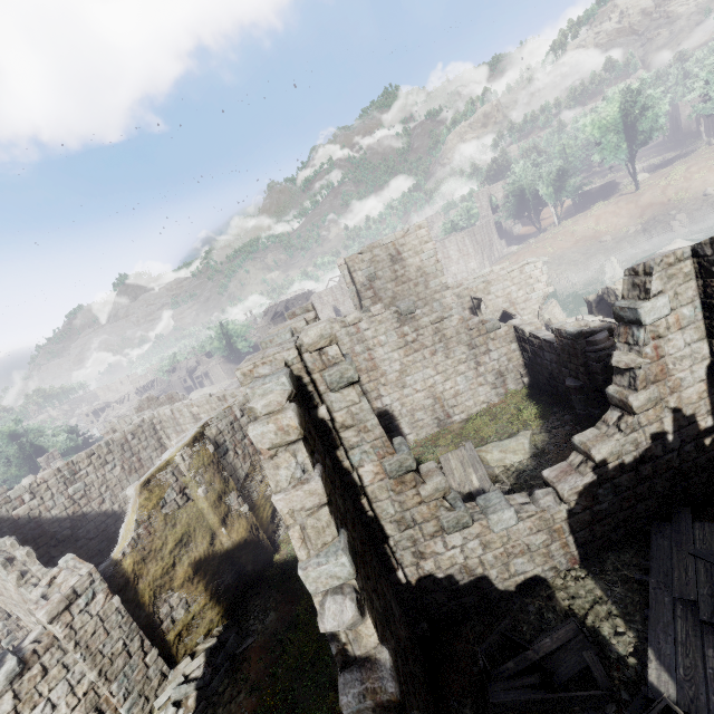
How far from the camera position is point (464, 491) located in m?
12.8

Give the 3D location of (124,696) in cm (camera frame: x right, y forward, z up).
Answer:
(-638, 979, -931)

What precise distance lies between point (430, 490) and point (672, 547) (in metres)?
5.65

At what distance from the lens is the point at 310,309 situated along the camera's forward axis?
16062 millimetres

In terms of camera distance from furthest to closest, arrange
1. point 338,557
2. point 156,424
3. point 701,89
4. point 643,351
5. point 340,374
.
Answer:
1. point 701,89
2. point 156,424
3. point 643,351
4. point 340,374
5. point 338,557

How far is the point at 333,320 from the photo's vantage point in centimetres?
1650

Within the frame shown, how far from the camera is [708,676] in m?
6.07

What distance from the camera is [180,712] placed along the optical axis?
399 inches

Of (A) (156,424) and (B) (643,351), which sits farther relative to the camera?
(A) (156,424)

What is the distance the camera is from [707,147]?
44.5m

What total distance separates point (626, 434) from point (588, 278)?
3649 cm

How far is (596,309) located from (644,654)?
19959 mm

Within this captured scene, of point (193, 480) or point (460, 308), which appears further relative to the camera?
point (460, 308)

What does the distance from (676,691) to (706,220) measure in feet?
156

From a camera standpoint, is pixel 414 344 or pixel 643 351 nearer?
pixel 643 351

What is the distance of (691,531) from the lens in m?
8.23

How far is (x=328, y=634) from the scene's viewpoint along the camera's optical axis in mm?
5027

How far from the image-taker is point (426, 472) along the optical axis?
8.53 meters

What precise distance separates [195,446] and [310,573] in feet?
31.6

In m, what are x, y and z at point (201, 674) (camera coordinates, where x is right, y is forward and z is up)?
(-4.75, 10.91, -9.70)

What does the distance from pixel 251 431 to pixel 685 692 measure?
8490 mm

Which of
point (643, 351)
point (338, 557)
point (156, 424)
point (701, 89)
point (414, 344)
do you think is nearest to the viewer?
point (338, 557)

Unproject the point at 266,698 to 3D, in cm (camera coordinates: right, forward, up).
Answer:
(-242, 949, -909)
